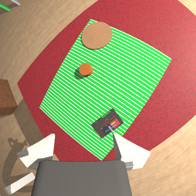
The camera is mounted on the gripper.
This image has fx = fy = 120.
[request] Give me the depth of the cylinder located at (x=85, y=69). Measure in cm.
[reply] Close to 34.8 cm.
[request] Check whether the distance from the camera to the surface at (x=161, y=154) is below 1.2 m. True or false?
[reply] True
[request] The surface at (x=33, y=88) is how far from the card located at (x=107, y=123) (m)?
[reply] Somewhere around 0.315 m.
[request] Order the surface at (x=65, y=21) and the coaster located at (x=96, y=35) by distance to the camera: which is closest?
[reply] It looks like the coaster located at (x=96, y=35) is nearer.
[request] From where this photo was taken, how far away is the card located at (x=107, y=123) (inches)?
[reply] The depth is 13.8 in.
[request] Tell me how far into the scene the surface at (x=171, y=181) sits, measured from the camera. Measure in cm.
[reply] Roughly 87.0 cm.
